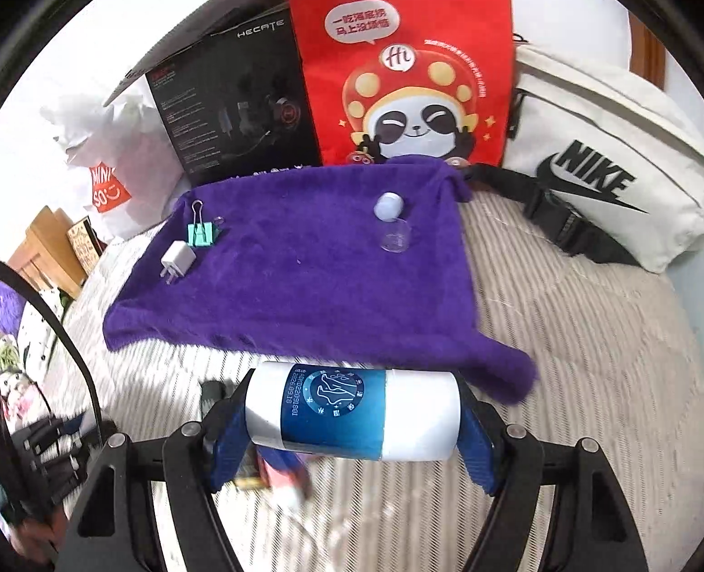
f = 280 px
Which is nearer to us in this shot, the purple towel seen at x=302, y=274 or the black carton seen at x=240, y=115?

The purple towel.

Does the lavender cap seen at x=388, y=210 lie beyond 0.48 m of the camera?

Nope.

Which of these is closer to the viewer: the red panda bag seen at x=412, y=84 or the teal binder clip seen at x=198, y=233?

The red panda bag is nearer the lens.

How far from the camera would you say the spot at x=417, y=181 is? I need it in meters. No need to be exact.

Estimated at 0.27 m.

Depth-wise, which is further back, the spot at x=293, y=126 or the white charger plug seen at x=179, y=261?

The spot at x=293, y=126 is further.

